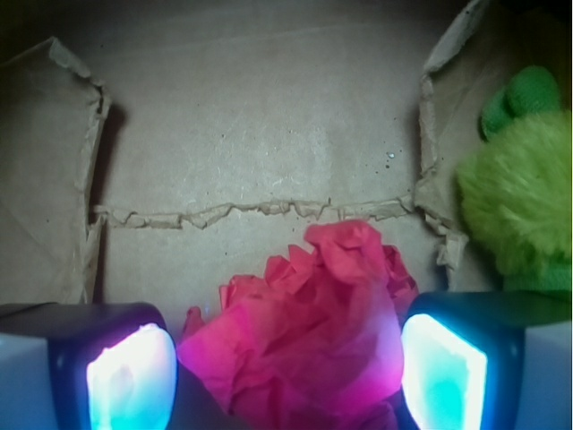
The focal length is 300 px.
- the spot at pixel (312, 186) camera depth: 9.3 cm
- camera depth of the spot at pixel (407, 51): 9.7 cm
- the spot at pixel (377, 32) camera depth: 9.8 cm
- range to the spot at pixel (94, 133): 9.0 cm
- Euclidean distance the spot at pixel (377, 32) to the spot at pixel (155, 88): 7.9 cm
